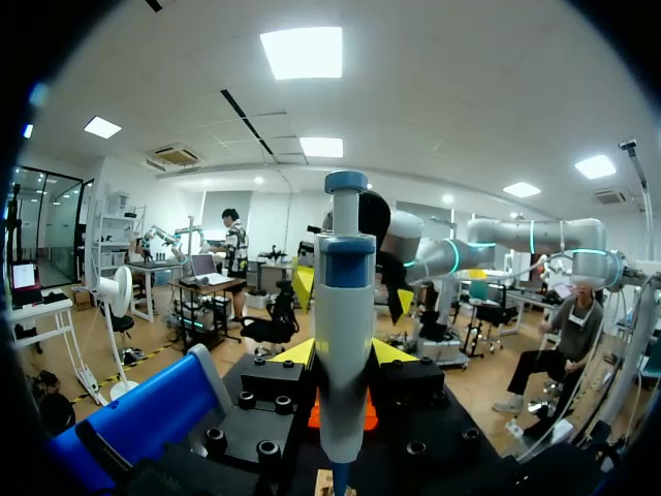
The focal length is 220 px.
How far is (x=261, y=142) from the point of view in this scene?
8.943 feet

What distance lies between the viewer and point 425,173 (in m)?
3.50

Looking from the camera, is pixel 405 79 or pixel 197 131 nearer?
pixel 405 79

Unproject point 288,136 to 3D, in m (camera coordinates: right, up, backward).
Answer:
(-0.715, 1.658, -2.597)

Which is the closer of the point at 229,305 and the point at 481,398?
the point at 481,398

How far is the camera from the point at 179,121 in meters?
1.76

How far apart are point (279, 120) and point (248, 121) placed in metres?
0.40

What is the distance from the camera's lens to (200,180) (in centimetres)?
401.8

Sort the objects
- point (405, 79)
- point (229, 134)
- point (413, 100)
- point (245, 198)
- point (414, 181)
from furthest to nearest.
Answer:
1. point (245, 198)
2. point (414, 181)
3. point (229, 134)
4. point (413, 100)
5. point (405, 79)

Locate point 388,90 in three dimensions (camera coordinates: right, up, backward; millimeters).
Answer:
(433, 1531, -1528)

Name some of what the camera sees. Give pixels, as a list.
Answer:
- upright pipette (343, 300)

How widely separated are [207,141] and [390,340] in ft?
12.58

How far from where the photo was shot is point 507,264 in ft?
13.08

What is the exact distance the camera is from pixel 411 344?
7.299 feet

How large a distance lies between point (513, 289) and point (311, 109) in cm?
454.7

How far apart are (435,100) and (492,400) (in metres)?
2.79

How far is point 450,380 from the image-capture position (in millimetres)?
1713

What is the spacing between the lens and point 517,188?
2.89m
